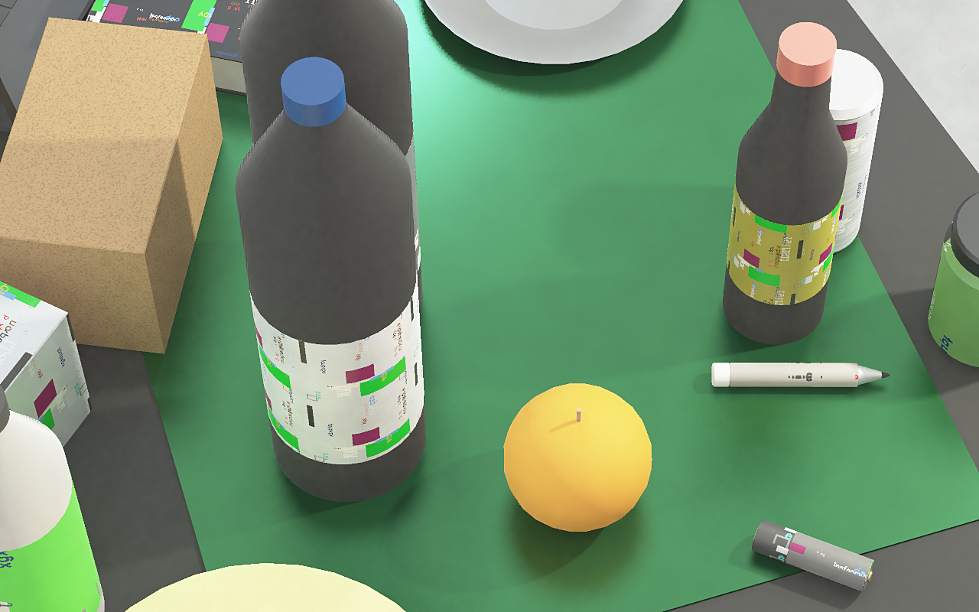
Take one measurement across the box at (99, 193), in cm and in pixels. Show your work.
Physical span ≈ 17.7 cm
Endpoints: (67, 312), (144, 28)
Span in the image = √((144 − 67)² + (312 − 28)²) = 294 px
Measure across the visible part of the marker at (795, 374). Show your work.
Physical span ≈ 10.3 cm
Endpoints: (711, 374), (889, 374)
Span in the image = 889 − 711 = 178 px
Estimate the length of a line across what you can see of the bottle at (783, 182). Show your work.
Physical span ≈ 5.9 cm
Endpoints: (736, 177), (843, 189)
Span in the image = √((843 − 736)² + (189 − 177)²) = 108 px
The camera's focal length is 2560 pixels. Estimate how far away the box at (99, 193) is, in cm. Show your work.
Depth = focal length × physical span ÷ span in the image = 2560 × 17.7 ÷ 294 = 154.1 cm
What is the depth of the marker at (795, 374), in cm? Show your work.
Depth = focal length × physical span ÷ span in the image = 2560 × 10.3 ÷ 178 = 148.1 cm
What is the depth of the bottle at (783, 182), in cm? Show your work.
Depth = focal length × physical span ÷ span in the image = 2560 × 5.9 ÷ 108 = 139.9 cm
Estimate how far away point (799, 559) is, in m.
1.40
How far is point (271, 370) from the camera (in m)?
1.36
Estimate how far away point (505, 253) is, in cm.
153.9
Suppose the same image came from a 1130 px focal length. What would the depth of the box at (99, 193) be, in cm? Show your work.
Depth = focal length × physical span ÷ span in the image = 1130 × 17.7 ÷ 294 = 68.0 cm
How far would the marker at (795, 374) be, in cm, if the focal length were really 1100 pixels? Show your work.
Depth = focal length × physical span ÷ span in the image = 1100 × 10.3 ÷ 178 = 63.7 cm
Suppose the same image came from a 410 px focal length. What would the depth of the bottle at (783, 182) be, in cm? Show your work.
Depth = focal length × physical span ÷ span in the image = 410 × 5.9 ÷ 108 = 22.4 cm
